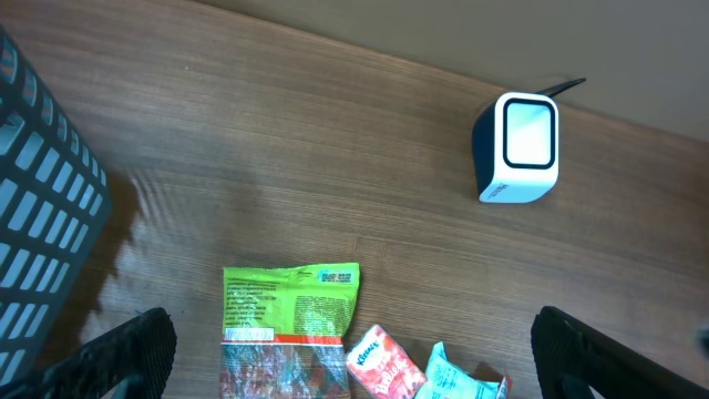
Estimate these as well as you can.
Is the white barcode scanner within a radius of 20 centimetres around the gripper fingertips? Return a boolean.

False

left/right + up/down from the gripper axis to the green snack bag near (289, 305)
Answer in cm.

Left by 6.6 centimetres, down by 18.3 centimetres.

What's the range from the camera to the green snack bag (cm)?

36.4 centimetres.

